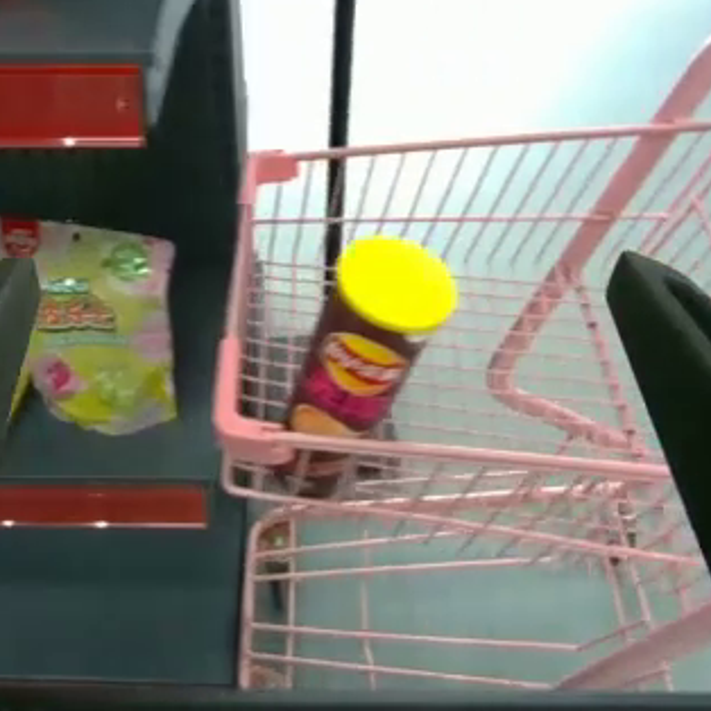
Operator: Quick check: width of the yellow lid? A rough figure will do. Tell me briefly.
Robot: My estimate is 7 cm.
Operator: If I'm looking through this camera, how far away is the yellow lid? A rough figure will do. Tell me briefly.
Robot: I'd estimate 41 cm.
